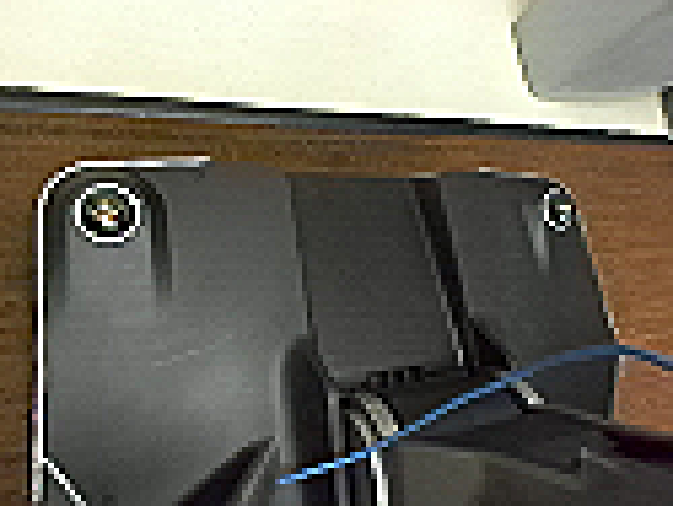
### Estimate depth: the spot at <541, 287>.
60.7 centimeters.

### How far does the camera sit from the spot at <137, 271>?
It's roughly 43.8 centimeters from the lens.

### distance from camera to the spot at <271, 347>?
I'd say 45.8 centimeters.

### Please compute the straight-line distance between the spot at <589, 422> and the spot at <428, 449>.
13.0 centimeters or so.

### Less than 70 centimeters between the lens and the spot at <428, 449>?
Yes.

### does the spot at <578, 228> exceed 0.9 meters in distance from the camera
No.

